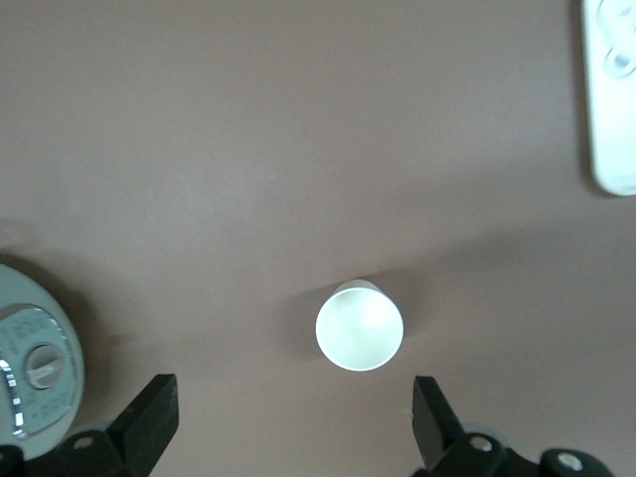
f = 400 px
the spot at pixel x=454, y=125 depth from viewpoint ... 412mm
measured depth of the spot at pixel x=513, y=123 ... 409mm
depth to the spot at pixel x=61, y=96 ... 425mm
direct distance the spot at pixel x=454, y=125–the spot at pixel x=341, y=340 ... 246mm
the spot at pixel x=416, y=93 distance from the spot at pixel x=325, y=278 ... 214mm
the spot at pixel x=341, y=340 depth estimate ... 361mm
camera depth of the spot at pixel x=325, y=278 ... 434mm
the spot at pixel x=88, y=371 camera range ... 457mm
